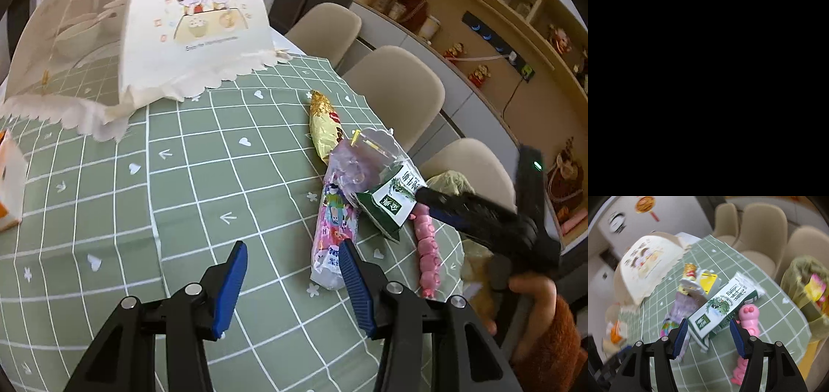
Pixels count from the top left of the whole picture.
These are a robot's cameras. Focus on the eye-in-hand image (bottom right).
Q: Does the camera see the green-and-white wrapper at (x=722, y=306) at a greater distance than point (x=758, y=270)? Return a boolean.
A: false
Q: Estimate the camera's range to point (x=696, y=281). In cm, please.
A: 19.2 centimeters
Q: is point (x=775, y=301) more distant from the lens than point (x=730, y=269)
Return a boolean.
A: false
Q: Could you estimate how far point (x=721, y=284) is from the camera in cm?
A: 23.2 centimeters
